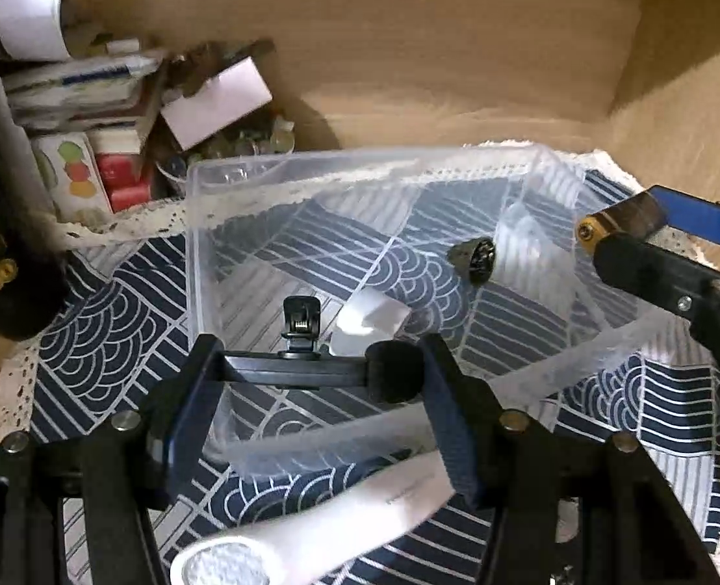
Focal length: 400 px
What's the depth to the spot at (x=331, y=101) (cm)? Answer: The spot at (x=331, y=101) sits about 32cm away.
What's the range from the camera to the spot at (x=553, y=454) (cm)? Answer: Close to 7cm.
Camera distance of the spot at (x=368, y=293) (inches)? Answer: It's roughly 8in from the lens.
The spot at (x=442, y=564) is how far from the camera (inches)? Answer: 6in from the camera.
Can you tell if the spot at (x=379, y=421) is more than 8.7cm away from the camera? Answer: yes
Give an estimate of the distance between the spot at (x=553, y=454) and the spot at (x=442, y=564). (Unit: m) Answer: Somewhere around 0.13m.
